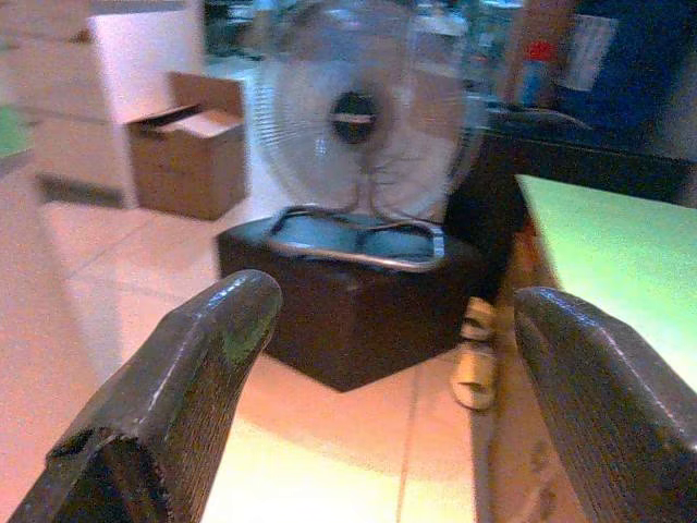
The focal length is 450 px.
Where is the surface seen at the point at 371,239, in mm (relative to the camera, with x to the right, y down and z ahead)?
(46, -47, 993)

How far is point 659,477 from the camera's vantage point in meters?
0.060

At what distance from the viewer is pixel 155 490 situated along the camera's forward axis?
61 mm

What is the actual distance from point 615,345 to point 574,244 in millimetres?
575

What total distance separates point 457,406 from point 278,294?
982 millimetres

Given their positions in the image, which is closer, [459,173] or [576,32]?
[459,173]

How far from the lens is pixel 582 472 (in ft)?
0.243

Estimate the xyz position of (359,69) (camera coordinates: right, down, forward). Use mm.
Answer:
(15, -346, 799)

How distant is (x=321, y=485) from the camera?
0.831m

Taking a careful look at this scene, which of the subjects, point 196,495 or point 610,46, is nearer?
point 196,495

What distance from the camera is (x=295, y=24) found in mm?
790

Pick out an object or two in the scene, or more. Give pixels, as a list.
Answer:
- white cabinet [141,65]
- open brown carton [185,151]

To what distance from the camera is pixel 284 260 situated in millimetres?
922

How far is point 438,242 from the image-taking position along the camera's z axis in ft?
3.282

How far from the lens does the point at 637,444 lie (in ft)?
0.201

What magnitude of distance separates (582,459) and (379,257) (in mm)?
824

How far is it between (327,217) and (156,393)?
100.6 centimetres

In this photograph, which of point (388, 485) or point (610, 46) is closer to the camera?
point (388, 485)
